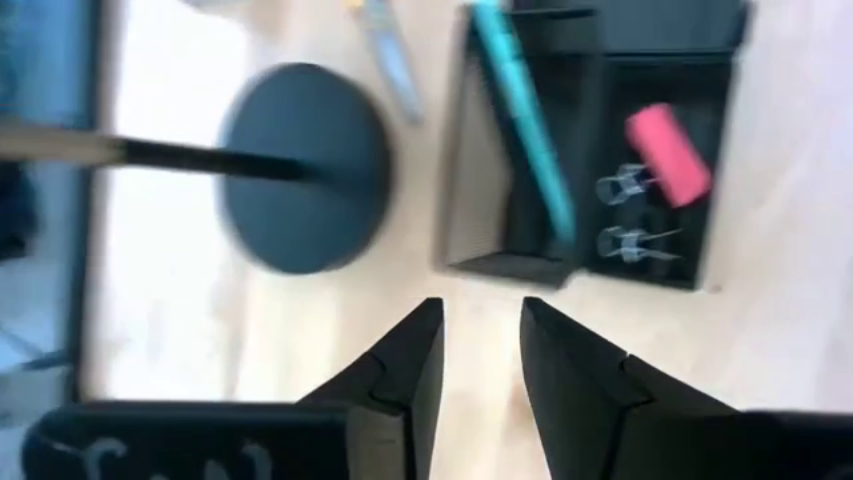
1. For someone opposite the camera, to bring the green pencil at x=525, y=120 closer to the pink eraser at x=667, y=152, should I say move it to your left or right?
left
2. If the pink eraser at x=667, y=152 were shoved straight toward the green pencil at x=525, y=120, which way would it slide in the camera's view, right or left?
left
